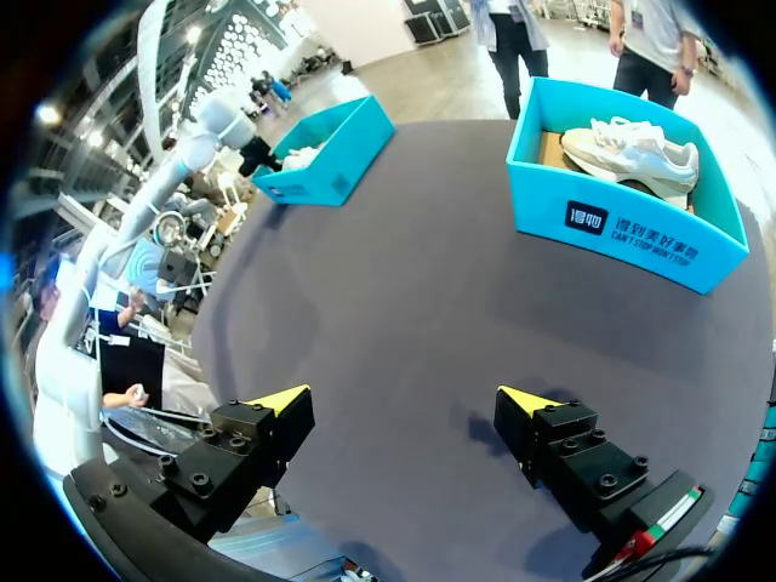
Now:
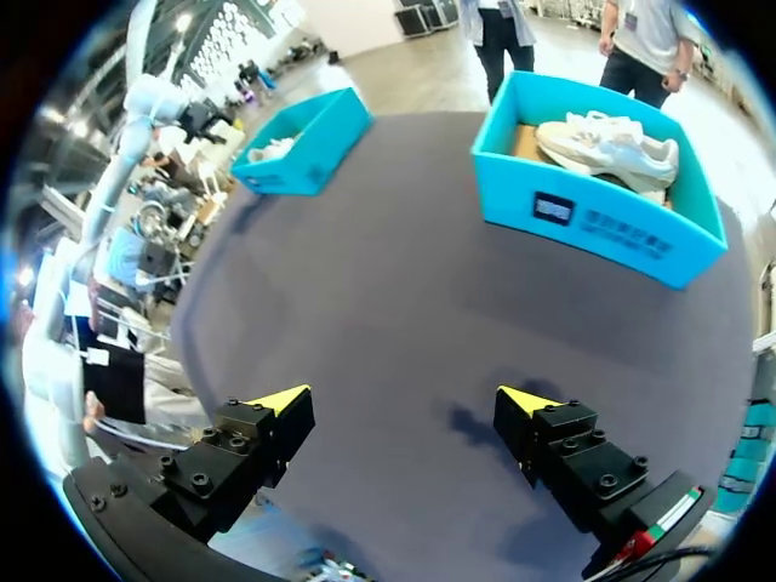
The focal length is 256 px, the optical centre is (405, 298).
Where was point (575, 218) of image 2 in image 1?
[606, 227]
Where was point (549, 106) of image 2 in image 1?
[572, 112]
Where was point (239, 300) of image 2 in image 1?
[264, 310]
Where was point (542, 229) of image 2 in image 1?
[574, 238]
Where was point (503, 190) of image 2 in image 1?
[535, 200]
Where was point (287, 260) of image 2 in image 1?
[314, 270]
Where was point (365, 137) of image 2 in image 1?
[388, 146]
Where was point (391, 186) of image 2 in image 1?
[418, 195]
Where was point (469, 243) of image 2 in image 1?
[501, 252]
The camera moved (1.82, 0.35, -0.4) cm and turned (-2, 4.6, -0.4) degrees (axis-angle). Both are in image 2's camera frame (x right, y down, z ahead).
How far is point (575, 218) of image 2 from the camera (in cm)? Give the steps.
In image 1: (606, 227)
Lens distortion: too large to triangulate
Depth by eye ~ 26.5 cm
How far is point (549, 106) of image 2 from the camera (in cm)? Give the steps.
In image 1: (572, 112)
Lens distortion: too large to triangulate
Depth by eye ~ 33.6 cm
